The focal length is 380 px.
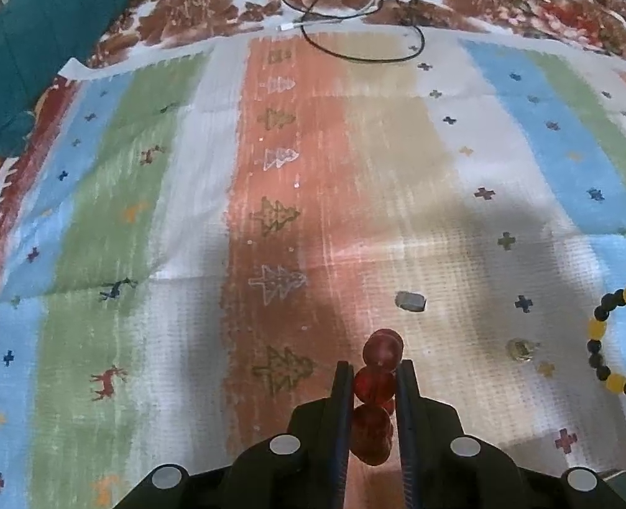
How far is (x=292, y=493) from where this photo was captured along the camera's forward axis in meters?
0.064

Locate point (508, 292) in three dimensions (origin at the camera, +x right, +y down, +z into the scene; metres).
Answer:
(0.152, 0.028, 0.271)

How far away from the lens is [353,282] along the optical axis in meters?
0.284

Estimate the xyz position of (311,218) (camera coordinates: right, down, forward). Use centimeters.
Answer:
(-0.1, -3.0, 31.8)

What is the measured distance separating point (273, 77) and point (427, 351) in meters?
0.371

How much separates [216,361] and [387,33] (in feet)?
1.691

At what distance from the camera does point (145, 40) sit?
0.554 m

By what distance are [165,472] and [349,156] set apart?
0.331 meters

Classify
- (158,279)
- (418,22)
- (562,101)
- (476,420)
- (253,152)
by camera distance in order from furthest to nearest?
(418,22) → (562,101) → (253,152) → (158,279) → (476,420)

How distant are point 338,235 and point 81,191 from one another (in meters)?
0.290

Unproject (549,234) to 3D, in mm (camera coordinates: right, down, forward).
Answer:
(209, -21, 294)

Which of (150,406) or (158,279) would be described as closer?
(150,406)

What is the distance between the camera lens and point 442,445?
0.232ft

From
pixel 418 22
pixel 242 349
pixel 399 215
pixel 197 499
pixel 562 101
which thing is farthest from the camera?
pixel 418 22

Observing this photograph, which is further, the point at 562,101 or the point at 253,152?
the point at 562,101

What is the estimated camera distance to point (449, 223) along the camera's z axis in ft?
1.014

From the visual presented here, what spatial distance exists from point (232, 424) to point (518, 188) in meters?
0.323

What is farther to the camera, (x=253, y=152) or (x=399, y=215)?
(x=253, y=152)

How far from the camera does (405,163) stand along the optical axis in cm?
35.1

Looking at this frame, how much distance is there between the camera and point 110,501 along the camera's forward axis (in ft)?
0.649

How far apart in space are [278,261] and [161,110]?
0.913 feet

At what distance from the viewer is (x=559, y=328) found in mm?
249

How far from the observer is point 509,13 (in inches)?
22.62
